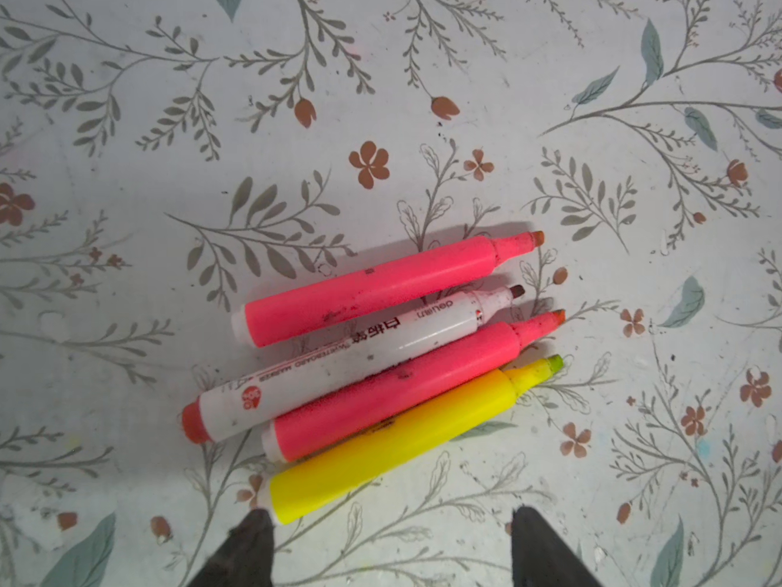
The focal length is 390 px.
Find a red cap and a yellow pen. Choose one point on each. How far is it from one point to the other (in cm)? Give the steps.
Red cap: pixel (192, 420), depth ≈ 13.0 cm
Yellow pen: pixel (392, 442), depth ≈ 14.2 cm
Difference across the image ≈ 6.6 cm
Depth difference = 14.2 - 13.0 = 1.2 cm
Distance = √(difference across the image² + depth difference²) = √(6.6² + 1.2²) = 6.7 cm
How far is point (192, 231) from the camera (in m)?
0.15
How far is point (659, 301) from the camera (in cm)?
17.6
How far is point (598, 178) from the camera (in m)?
0.17
